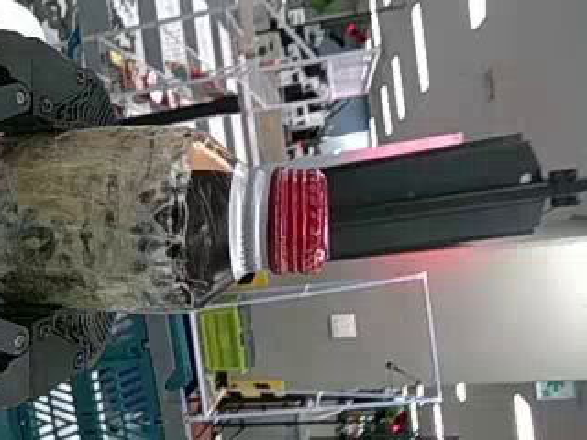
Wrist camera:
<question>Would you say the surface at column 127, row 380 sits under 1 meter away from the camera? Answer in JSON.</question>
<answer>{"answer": true}</answer>
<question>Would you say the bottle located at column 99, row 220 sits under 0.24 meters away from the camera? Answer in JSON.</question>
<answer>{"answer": true}</answer>
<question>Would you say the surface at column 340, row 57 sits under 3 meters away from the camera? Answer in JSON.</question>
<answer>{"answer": true}</answer>
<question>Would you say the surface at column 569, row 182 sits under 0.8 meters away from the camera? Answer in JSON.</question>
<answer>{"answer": false}</answer>
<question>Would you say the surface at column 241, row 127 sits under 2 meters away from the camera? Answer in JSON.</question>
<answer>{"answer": false}</answer>
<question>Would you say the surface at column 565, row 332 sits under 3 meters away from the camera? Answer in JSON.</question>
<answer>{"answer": true}</answer>
